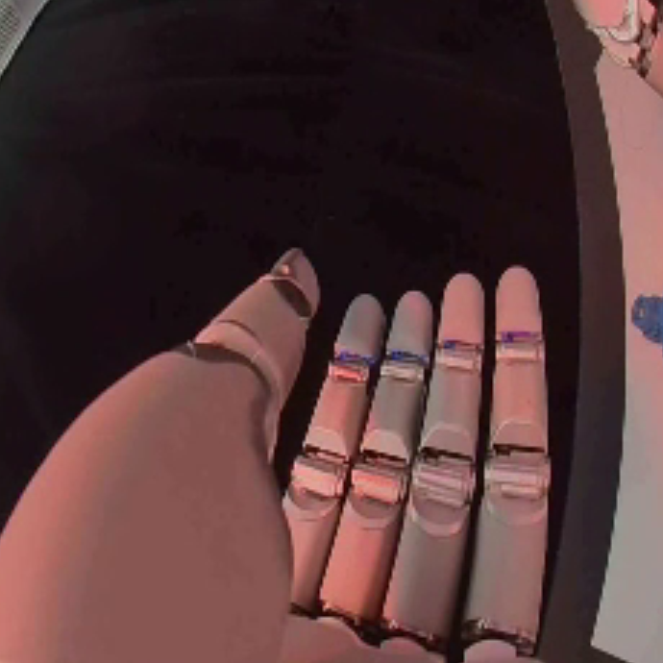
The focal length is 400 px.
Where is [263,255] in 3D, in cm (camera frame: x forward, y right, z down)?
(64.3, -11.0, -10.3)

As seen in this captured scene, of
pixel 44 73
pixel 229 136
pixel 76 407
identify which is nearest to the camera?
pixel 76 407

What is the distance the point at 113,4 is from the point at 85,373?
954mm

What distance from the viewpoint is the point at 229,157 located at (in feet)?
2.321

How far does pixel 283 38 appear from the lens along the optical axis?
0.788m

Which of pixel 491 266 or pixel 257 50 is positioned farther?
pixel 257 50

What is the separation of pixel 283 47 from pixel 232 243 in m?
0.405

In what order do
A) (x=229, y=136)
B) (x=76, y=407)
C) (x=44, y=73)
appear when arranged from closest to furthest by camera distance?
1. (x=76, y=407)
2. (x=229, y=136)
3. (x=44, y=73)

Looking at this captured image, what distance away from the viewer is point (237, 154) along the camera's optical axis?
70.8cm

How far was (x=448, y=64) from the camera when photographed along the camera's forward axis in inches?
28.59

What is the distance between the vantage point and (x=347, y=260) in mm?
625

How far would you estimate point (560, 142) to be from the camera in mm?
648

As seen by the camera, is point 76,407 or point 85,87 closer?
point 76,407

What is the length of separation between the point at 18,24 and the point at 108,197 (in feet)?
3.141

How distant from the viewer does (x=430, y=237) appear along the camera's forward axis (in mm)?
622

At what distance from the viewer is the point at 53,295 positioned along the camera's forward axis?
0.662 m

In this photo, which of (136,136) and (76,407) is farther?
(136,136)

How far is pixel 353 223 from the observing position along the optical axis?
2.113 feet

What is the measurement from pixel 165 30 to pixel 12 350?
2.430 feet

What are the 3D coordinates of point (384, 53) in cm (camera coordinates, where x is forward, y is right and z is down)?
(74.9, 12.7, -45.6)

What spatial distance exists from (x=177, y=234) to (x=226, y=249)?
0.105 m

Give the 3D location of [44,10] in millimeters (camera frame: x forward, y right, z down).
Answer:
(1011, -975, -1007)

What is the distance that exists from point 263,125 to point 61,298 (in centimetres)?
49.0
